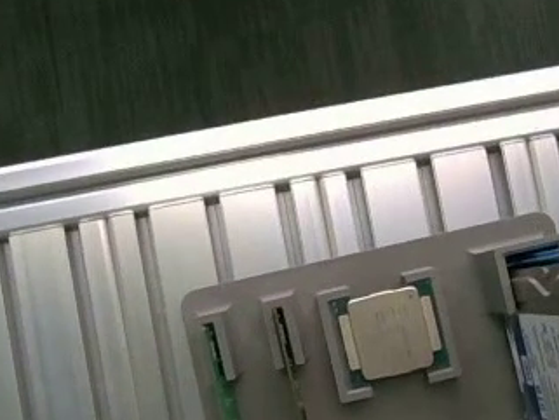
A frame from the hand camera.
the surface at <265, 380> range from camera - 363 mm
more distant of the surface at <289, 204> / the surface at <9, 27> - the surface at <9, 27>
the surface at <4, 185> camera range - 389 mm
